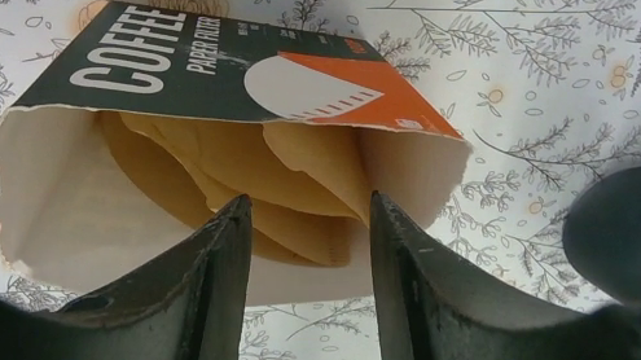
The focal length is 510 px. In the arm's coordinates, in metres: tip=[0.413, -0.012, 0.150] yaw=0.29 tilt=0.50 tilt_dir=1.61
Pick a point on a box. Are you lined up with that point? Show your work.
Box: pixel (219, 167)
Going straight down, the gripper lands at: (298, 170)
Error right in the image ≈ -0.028 m
Error up in the image ≈ -0.002 m
Image right, in the arm's axes = (cos(yaw), sin(yaw)) = (cos(0.29), sin(0.29)) = (0.958, 0.286)
Image up, in the arm's axes = (-sin(yaw), cos(yaw)) = (-0.286, 0.958)
Move = error right · image right + error up · image up = -0.028 · (0.958, 0.286) + (-0.002) · (-0.286, 0.958) = (-0.026, -0.010) m
Target = tip + move = (0.413, -0.012) + (-0.026, -0.010) = (0.387, -0.022) m
Length of the move = √((-0.026)² + (-0.010)²) = 0.028 m
Lined up (within 0.02 m)? 0.028 ≥ 0.02, so no
